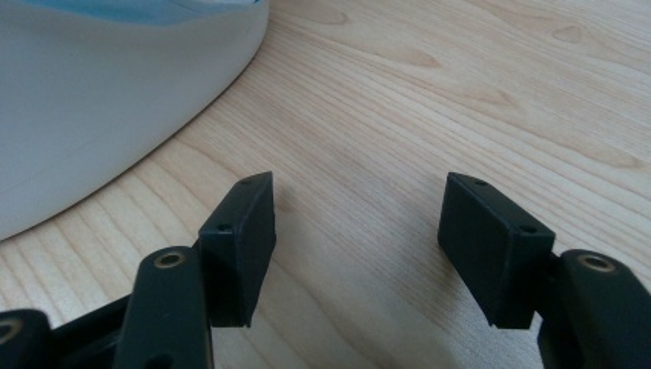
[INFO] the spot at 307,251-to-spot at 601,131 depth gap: 2.2 cm
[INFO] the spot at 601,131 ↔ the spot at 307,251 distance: 12.3 cm
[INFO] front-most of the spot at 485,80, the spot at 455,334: The spot at 455,334
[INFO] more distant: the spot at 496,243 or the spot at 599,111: The spot at 599,111
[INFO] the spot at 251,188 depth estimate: 8.5 cm
